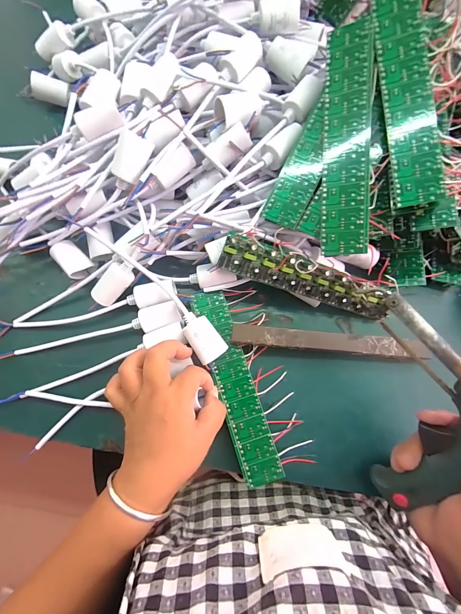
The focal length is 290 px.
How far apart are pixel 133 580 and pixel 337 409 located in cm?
22.9

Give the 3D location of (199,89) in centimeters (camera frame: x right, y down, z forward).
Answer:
(-3.2, -22.6, 29.7)

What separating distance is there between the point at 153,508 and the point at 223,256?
229mm

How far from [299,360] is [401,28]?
1.021 ft

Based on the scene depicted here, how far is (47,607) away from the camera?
8.52 inches

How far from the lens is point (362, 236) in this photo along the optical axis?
0.246 m

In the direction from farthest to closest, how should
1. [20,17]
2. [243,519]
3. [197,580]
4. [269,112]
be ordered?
[20,17], [269,112], [243,519], [197,580]

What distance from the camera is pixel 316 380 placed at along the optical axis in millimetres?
317

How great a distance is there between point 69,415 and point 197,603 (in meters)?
0.203

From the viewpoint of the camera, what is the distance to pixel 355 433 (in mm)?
306

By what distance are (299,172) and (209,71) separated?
14.7 cm

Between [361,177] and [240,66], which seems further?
[240,66]

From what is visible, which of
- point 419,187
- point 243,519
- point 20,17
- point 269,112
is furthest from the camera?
point 20,17

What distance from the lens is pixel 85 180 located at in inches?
11.54

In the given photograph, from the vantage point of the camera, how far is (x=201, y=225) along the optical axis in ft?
0.968

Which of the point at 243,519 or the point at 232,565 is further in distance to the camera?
the point at 243,519

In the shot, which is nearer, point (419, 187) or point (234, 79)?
point (419, 187)

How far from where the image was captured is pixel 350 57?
9.87 inches

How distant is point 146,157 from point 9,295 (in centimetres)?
22.4

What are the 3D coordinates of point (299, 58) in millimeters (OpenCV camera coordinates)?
(75, -270, 311)

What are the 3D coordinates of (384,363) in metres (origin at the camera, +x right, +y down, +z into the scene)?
(0.169, 0.062, 0.312)

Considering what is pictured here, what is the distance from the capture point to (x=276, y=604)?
16.5 cm

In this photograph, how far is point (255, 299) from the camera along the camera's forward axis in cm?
34.4
